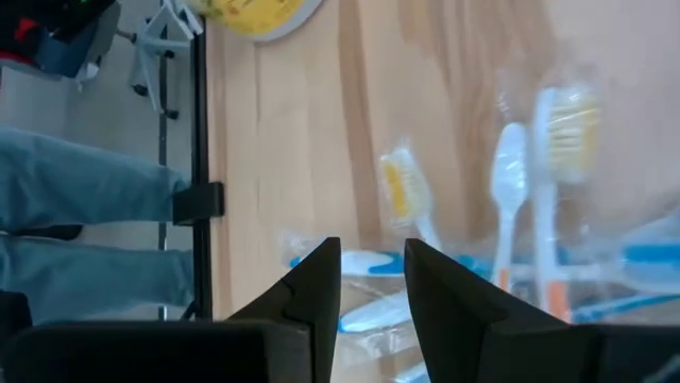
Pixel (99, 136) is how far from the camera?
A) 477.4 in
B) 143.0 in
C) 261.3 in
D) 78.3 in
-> D
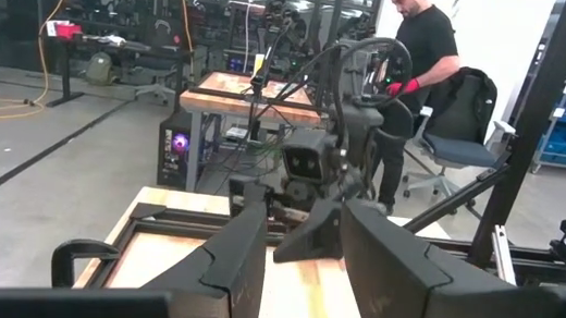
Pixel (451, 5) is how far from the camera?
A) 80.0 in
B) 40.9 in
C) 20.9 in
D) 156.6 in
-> D
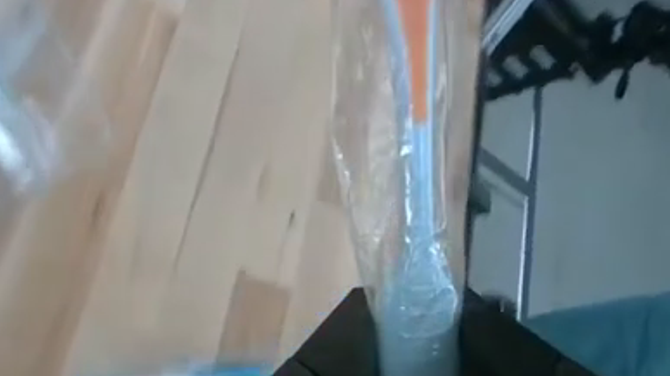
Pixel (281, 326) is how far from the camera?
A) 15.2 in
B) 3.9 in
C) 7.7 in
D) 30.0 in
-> A
